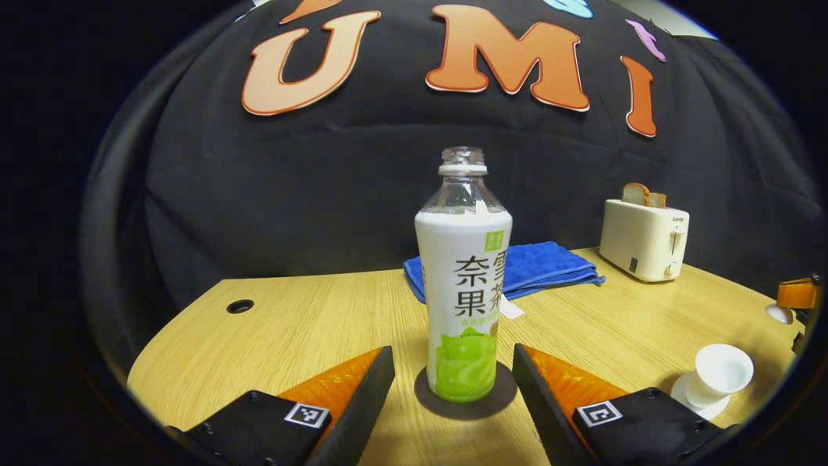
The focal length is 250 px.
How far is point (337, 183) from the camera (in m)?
0.394
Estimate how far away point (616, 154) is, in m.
0.490
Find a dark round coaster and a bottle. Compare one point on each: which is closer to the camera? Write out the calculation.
Dark round coaster: pixel (486, 406), depth ≈ 16.5 cm
Bottle: pixel (462, 218), depth ≈ 12.2 cm
Comparison: 12.2 < 16.5
Answer: bottle
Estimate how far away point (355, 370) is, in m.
0.111
